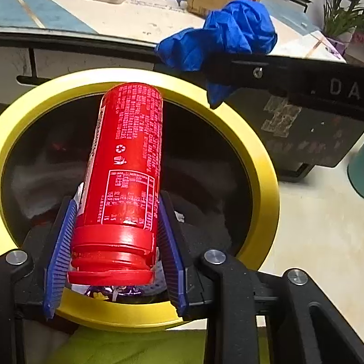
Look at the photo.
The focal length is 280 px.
Estimate how far from the lens the glossy red plastic bottle at (125, 177) is.
=> The camera is 103 mm from the glossy red plastic bottle at (125, 177).
The point at (249, 185): more than 360 mm from the lens or not?
=> no
For this image, determine the depth of the point at (20, 182).
=> Somewhere near 241 mm.
Which has more distance from the camera: the point at (3, 51) or the point at (126, 194)?
=> It would be the point at (3, 51).
Which has the lower depth value, the point at (157, 132) or the point at (292, 141)?
=> The point at (157, 132) is nearer the lens.
